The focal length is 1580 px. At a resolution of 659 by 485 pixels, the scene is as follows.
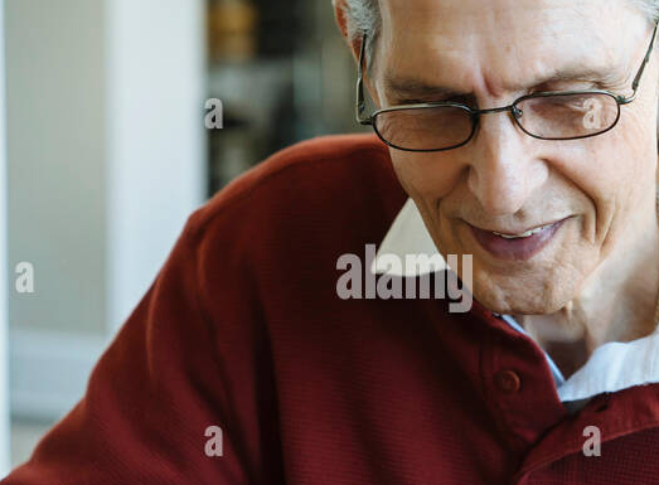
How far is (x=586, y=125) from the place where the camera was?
3.15ft

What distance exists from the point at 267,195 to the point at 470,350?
24 centimetres

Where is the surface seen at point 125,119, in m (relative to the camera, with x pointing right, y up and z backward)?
(-0.51, 0.31, -4.05)

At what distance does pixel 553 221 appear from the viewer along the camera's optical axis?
3.23 ft

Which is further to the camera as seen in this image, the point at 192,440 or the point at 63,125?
the point at 63,125

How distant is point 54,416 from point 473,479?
126 inches

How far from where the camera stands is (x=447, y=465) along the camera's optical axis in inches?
42.3

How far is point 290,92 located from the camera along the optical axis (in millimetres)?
5696

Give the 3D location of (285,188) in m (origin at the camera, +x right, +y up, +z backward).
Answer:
(-0.03, 0.04, -1.25)

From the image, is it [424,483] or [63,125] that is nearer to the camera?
[424,483]

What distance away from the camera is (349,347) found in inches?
44.7

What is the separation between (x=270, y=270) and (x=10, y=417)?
3.23 meters

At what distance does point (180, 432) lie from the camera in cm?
115

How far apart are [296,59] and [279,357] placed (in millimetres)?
4623

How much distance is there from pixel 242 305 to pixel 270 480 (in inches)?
5.2

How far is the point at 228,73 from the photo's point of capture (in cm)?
546

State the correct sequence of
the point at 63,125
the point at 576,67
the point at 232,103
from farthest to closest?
1. the point at 232,103
2. the point at 63,125
3. the point at 576,67

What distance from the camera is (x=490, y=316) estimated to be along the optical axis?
1.07 metres

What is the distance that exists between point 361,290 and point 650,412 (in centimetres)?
25

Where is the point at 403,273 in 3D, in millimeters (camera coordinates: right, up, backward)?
(53, -23, -1135)

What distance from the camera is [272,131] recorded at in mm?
5600

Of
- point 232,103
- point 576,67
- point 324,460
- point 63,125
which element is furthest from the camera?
point 232,103

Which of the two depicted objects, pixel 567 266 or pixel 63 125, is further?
pixel 63 125
